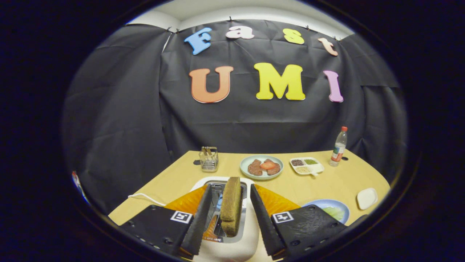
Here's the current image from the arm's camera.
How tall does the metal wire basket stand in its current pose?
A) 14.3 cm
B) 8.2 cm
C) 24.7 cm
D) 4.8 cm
A
